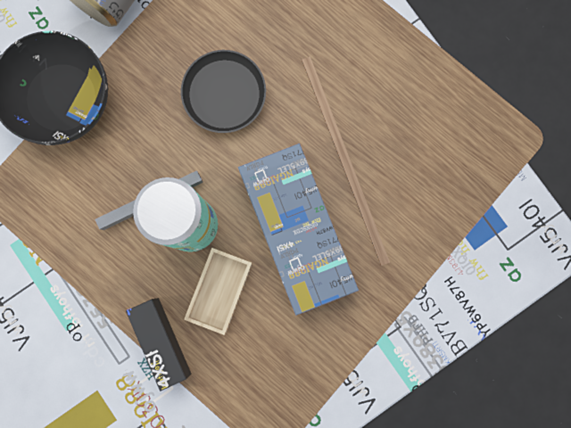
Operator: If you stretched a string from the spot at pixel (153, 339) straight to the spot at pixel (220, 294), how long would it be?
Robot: about 77mm
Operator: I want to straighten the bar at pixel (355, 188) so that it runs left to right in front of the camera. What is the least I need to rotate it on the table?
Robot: about 70 deg
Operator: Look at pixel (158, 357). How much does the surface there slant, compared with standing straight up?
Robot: about 90 deg
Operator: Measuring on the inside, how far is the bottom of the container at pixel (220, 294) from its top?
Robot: about 13mm
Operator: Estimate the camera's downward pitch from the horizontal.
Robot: about 84 deg
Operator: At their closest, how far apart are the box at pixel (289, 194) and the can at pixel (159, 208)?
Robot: about 37mm
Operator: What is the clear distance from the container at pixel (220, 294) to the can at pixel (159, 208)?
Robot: about 6mm
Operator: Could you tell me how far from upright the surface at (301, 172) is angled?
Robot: about 90 deg
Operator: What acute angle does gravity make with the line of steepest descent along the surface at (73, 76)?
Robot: about 90 deg
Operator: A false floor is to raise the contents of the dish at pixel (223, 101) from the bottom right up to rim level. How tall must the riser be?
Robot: about 10mm
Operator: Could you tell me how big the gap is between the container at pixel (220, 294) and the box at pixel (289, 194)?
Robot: about 21mm
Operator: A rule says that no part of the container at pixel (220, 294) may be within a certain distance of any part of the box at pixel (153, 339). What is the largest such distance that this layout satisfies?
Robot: about 16mm
